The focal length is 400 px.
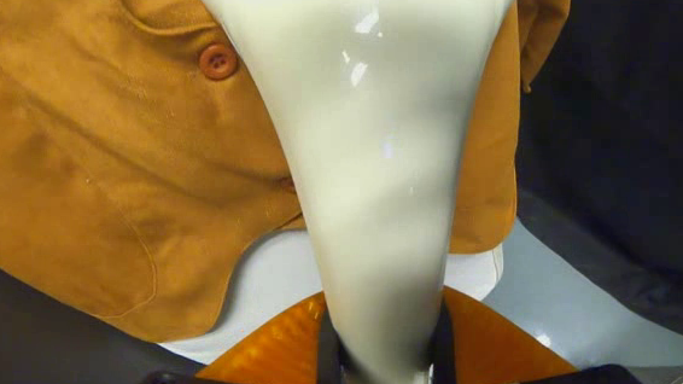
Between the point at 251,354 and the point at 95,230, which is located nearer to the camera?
the point at 251,354

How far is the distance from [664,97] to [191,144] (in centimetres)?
53.1

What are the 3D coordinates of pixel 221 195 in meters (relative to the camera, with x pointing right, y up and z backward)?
(-0.059, -0.003, -0.189)

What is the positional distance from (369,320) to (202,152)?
0.108 meters

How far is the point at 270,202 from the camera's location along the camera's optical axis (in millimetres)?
202

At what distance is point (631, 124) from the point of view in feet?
1.428

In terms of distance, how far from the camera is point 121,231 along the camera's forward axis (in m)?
0.190

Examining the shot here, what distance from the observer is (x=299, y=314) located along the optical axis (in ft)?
0.441

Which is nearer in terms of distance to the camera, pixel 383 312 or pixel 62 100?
pixel 383 312

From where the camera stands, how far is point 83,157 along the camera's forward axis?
6.19 inches

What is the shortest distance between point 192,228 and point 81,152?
0.244 feet

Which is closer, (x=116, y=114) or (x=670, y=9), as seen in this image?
(x=116, y=114)

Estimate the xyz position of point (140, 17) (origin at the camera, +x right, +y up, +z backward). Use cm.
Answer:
(-7.4, 6.6, -11.5)

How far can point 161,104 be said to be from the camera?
0.145 m

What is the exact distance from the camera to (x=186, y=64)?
0.137 metres

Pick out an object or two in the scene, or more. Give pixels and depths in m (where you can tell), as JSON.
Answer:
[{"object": "brown shirt", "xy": [114, 36], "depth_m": 0.118}, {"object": "garment steamer", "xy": [367, 134]}]

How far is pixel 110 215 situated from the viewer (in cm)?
18.2

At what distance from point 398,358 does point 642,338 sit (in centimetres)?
80.7
